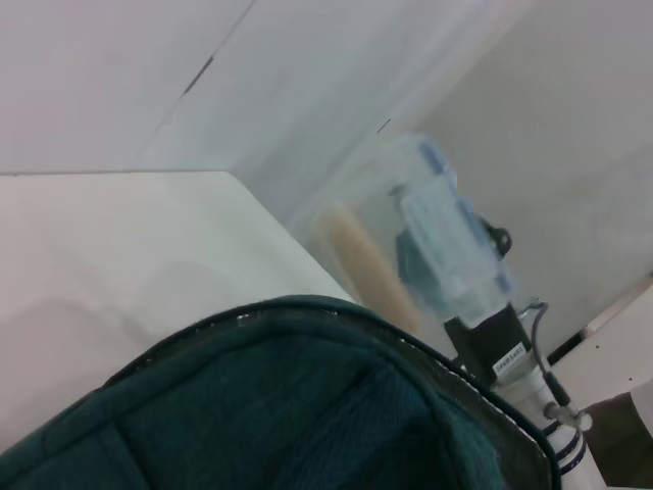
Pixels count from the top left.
d(the spot at pixel (34, 175), the spot at pixel (137, 26)) (inches):
6.1
nearer the camera, the spot at pixel (134, 118) or the spot at pixel (28, 38):
spot at pixel (28, 38)
the spot at pixel (134, 118) to the spot at pixel (69, 245) dist (inches):
5.3
depth at the spot at pixel (137, 26) (inches):
18.1
the spot at pixel (69, 245) distance to camera (inches):
19.3
